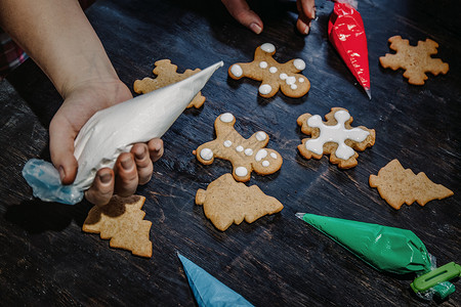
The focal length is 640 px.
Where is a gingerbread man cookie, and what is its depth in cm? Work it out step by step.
Location: (240, 150)
Edge pixels: (202, 144), (281, 166)
Apparent size = sqrt((281 - 202)^2 + (166 - 144)^2) = 82 px
Physical size: about 8.4 cm
Distance = focal length * physical size / apparent size = 640 * 8.4 / 82 = 65.6 cm
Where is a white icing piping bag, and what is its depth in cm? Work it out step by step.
Location: (115, 137)
Edge pixels: (35, 192), (221, 61)
Apparent size = sqrt((221 - 35)^2 + (192 - 61)^2) = 228 px
Physical size: about 19.5 cm
Distance = focal length * physical size / apparent size = 640 * 19.5 / 228 = 54.7 cm
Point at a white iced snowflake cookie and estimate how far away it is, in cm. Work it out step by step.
Location: (334, 137)
Edge pixels: (301, 130), (372, 145)
Apparent size = sqrt((372 - 301)^2 + (145 - 130)^2) = 73 px
Physical size: about 7.7 cm
Distance = focal length * physical size / apparent size = 640 * 7.7 / 73 = 67.5 cm
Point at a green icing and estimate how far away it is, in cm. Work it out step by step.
Location: (376, 244)
Edge pixels: (302, 217), (430, 264)
Apparent size = sqrt((430 - 302)^2 + (264 - 217)^2) = 136 px
Physical size: about 12.8 cm
Distance = focal length * physical size / apparent size = 640 * 12.8 / 136 = 60.2 cm
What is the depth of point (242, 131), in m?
0.680
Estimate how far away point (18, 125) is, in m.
0.658
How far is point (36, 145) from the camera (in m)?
0.647
